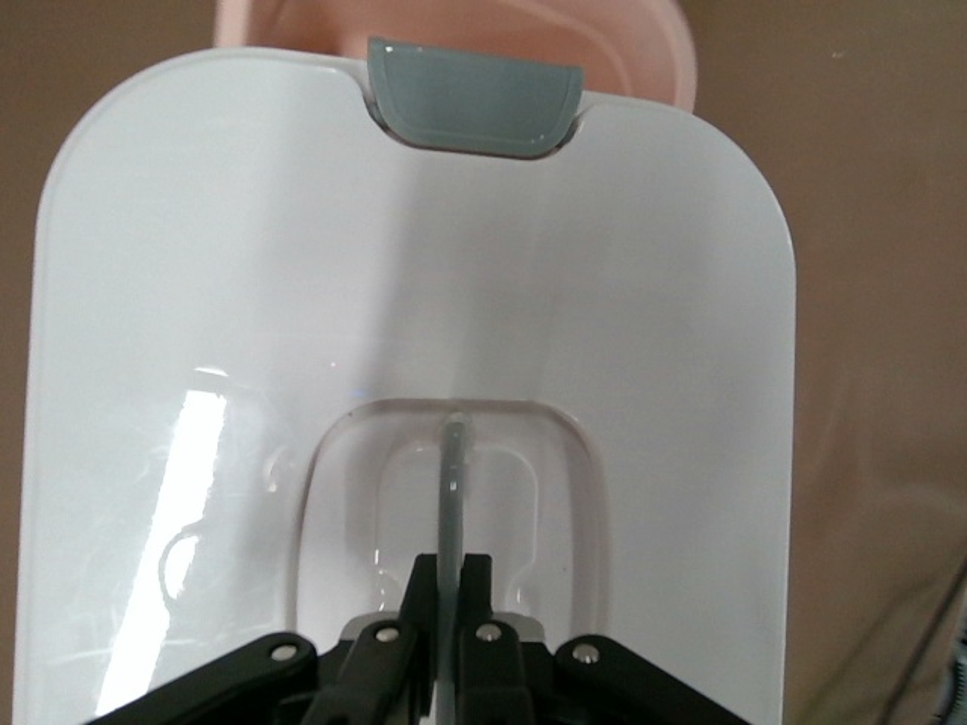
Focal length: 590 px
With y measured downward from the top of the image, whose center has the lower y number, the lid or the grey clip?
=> the grey clip
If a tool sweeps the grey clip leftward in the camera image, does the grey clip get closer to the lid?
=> yes
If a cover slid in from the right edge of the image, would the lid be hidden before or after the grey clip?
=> after
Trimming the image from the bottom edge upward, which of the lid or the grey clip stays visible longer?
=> the grey clip
